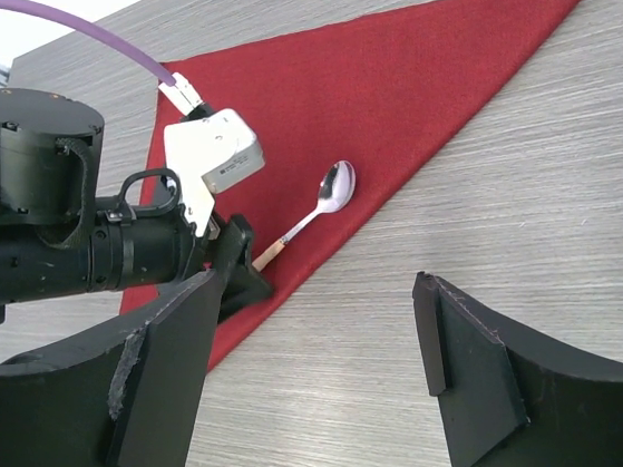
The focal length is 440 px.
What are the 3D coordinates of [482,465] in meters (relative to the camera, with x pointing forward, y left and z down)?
(0.092, -0.037, 0.050)

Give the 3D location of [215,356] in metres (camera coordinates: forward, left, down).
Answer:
(0.412, 0.090, 0.115)

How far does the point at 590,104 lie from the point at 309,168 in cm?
23.1

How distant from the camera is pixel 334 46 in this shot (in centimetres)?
42.9

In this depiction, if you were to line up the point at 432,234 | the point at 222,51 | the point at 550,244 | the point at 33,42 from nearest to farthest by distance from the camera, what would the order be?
the point at 550,244 → the point at 432,234 → the point at 222,51 → the point at 33,42

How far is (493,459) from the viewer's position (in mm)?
86

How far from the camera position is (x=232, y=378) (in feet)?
1.33

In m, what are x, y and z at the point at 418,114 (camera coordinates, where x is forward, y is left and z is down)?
(0.367, -0.091, -0.101)

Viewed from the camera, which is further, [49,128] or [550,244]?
[550,244]

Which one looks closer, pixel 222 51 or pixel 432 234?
pixel 432 234

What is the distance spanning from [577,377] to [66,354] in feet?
0.27

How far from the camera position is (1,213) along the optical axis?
22.8 cm

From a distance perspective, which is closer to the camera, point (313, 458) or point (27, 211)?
point (27, 211)

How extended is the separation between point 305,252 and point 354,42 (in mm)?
208

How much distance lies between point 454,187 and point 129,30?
0.52m

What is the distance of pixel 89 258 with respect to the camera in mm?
271

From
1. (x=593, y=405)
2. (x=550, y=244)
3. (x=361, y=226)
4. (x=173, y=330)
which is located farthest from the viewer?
(x=361, y=226)

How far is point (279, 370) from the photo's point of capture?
38.3cm

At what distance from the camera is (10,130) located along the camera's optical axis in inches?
8.25

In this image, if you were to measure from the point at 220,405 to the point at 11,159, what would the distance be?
27.9cm

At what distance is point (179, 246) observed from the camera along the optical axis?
30.9 centimetres

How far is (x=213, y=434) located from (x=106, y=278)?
0.20m

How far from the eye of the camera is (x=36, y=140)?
0.704 ft
